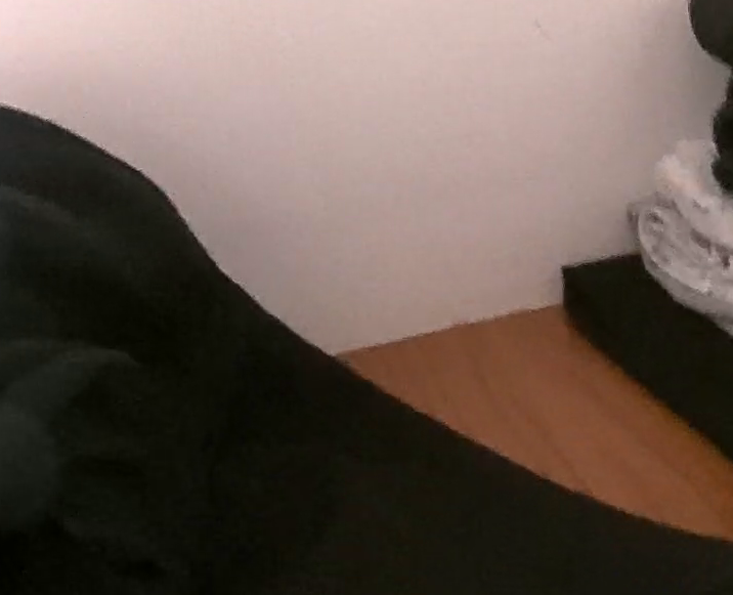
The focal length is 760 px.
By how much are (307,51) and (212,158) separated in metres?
0.066

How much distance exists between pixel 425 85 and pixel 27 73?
0.192 meters

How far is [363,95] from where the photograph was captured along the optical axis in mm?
348

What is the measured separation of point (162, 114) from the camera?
347 millimetres

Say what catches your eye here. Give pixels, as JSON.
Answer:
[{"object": "wooden table", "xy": [516, 379]}]

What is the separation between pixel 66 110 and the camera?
1.129ft

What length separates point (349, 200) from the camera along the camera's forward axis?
1.178ft

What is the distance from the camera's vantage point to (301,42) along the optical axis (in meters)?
0.340

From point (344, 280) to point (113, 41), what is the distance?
0.165m

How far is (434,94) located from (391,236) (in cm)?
7.1

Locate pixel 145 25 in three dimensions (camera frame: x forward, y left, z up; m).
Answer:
(0.337, 0.106, 0.133)

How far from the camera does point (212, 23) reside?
33.6 cm

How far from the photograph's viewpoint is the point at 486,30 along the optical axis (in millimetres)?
346

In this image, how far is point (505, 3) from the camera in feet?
1.124

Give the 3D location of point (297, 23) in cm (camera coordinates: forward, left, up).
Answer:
(33.8, 3.4, 12.9)
